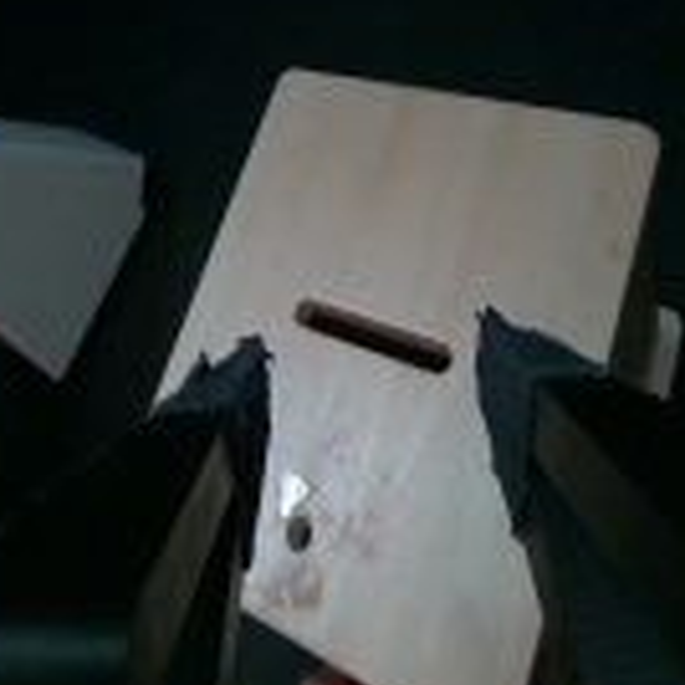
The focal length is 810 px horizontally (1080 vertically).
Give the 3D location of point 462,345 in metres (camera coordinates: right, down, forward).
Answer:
(0.038, 0.000, 0.253)

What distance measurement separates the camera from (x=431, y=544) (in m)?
0.236

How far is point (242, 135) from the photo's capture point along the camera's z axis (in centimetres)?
47.0

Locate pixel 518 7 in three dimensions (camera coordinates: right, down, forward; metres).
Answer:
(0.093, -0.133, 0.419)

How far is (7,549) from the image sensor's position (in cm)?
8.5

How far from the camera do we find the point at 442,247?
0.879 feet

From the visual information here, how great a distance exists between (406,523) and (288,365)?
0.061m

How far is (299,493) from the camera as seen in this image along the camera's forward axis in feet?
0.843

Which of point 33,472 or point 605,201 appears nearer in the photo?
point 605,201

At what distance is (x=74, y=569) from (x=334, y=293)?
20.0 cm

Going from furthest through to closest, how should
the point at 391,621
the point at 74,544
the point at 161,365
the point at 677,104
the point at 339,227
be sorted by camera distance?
1. the point at 161,365
2. the point at 677,104
3. the point at 339,227
4. the point at 391,621
5. the point at 74,544

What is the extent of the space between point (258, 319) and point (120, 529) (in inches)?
7.86

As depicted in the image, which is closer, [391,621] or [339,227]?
[391,621]

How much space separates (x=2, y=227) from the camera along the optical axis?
0.403m

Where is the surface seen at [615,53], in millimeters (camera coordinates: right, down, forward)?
(133, -105, 385)

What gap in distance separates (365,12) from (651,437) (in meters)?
0.397

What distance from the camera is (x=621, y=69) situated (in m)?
0.382

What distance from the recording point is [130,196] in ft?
1.497

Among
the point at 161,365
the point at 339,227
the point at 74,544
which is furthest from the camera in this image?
the point at 161,365

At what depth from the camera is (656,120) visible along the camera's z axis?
365 millimetres

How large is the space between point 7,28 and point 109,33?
12.6cm

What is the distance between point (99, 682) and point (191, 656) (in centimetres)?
4.1

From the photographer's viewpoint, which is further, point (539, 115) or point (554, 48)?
point (554, 48)
